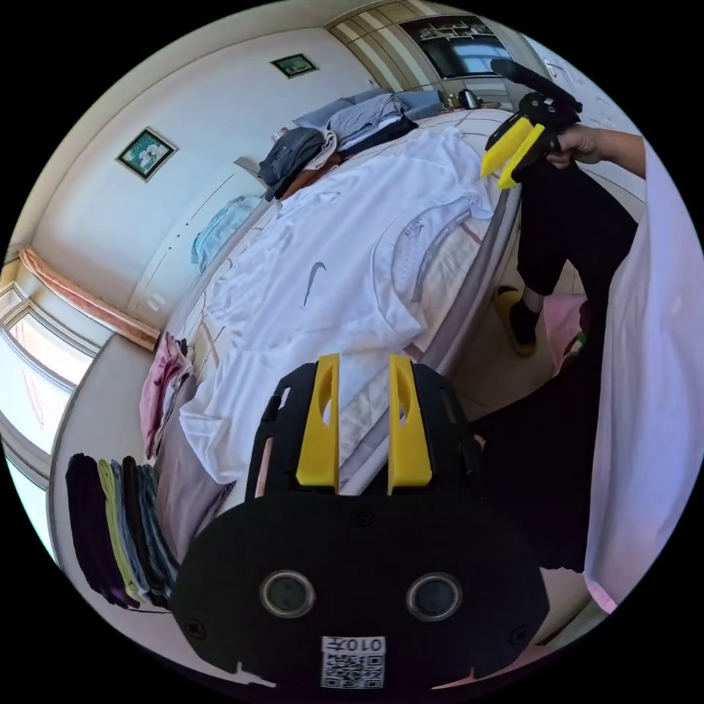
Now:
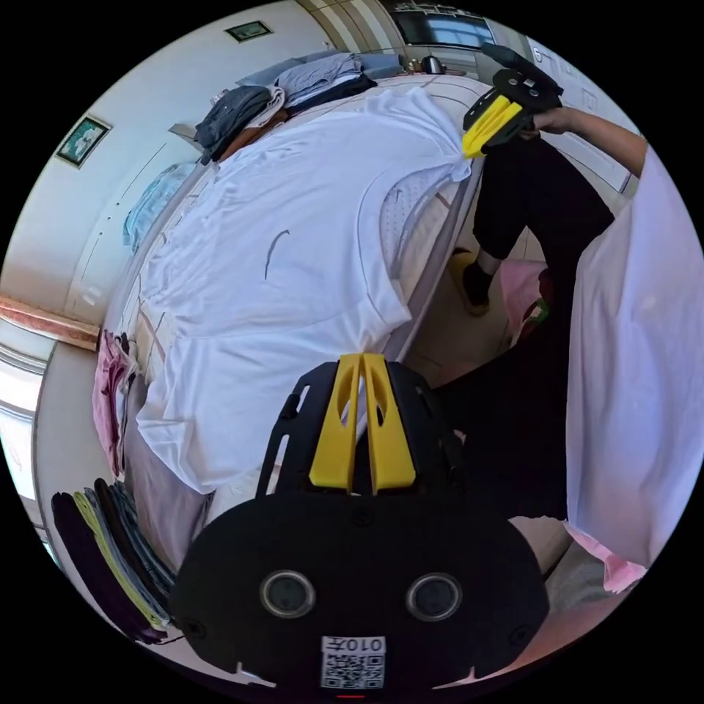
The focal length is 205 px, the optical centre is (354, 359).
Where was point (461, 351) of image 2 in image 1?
[506, 393]
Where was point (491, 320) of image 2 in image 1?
[538, 360]
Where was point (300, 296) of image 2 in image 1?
[332, 322]
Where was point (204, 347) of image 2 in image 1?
[249, 359]
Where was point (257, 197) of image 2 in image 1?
[307, 235]
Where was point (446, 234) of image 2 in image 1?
[478, 268]
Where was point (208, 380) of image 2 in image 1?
[247, 386]
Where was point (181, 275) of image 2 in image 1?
[240, 297]
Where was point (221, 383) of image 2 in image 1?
[257, 390]
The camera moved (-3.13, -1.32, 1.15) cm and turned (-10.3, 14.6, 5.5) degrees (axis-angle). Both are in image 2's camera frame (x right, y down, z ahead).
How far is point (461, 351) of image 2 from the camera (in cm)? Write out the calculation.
Same point in image 1: (506, 393)
Lens distortion: too large to triangulate
Depth by eye ≈ 67.3 cm
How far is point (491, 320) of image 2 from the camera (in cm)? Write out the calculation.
Same point in image 1: (538, 360)
Lens distortion: too large to triangulate
Depth by eye ≈ 64.5 cm
